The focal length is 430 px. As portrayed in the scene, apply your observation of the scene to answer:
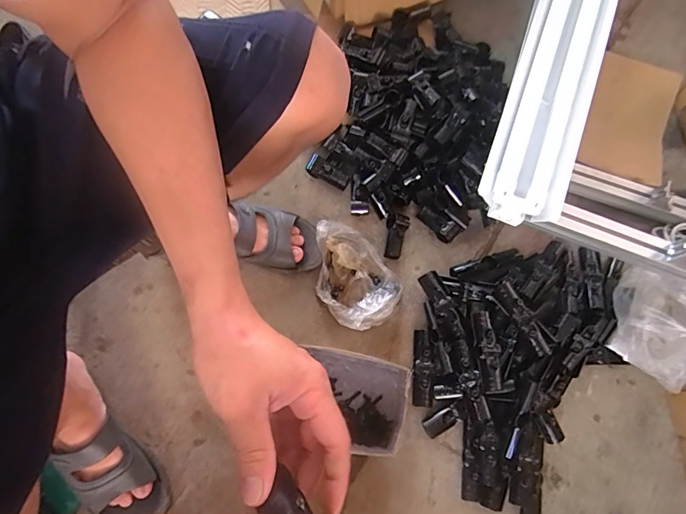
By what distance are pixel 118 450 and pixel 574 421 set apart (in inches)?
29.69

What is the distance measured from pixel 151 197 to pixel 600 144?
1.04 meters

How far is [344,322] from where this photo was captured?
721 mm

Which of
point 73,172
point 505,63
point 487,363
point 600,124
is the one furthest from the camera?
point 600,124

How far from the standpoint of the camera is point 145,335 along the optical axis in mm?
744

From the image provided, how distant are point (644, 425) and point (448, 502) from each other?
15.47 inches

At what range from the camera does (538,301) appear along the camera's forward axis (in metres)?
0.77

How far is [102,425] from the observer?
63.2cm

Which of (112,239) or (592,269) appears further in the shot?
(592,269)

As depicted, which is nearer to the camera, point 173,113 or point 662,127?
point 173,113

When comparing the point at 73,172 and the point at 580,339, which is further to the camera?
the point at 580,339

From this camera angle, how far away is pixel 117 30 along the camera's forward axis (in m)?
0.32

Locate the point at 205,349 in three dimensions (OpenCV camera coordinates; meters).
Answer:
(-0.093, 0.064, 0.295)

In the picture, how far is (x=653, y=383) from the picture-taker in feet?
2.57

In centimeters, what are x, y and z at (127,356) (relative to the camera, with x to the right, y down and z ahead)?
(-36.3, 17.0, 73.4)

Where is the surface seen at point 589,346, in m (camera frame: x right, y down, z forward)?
(0.437, 0.159, 0.750)

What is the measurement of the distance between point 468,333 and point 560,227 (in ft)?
0.75

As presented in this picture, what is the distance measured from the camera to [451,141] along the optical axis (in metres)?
0.81

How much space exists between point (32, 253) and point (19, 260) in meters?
0.01

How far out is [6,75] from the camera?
0.45m

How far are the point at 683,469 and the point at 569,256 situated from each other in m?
0.43

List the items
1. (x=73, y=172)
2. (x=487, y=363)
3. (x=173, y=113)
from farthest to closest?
(x=487, y=363) → (x=73, y=172) → (x=173, y=113)

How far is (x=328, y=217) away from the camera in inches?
32.03
